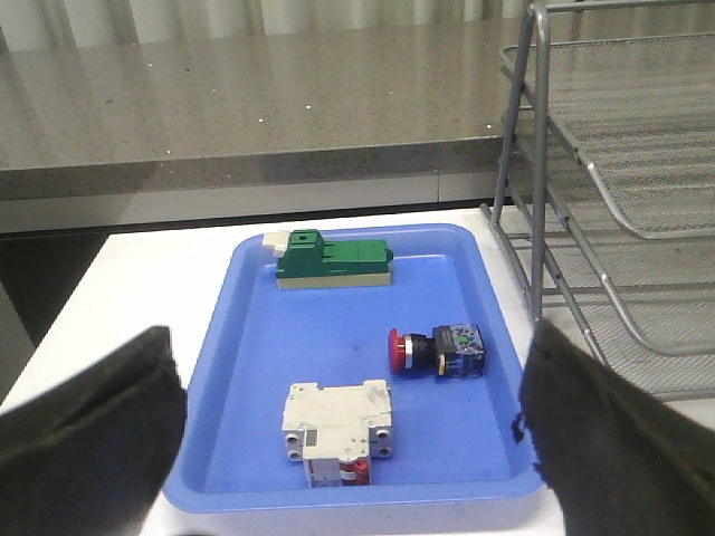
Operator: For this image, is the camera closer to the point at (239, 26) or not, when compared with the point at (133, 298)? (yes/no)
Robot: no
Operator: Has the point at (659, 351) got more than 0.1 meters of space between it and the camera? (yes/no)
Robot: yes
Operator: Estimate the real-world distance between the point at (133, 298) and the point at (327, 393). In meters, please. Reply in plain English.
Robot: Straight-line distance, the point at (133, 298) to the point at (327, 393): 0.28 meters.
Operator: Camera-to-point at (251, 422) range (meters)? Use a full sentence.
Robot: Looking through the camera, the point at (251, 422) is about 0.43 meters away.
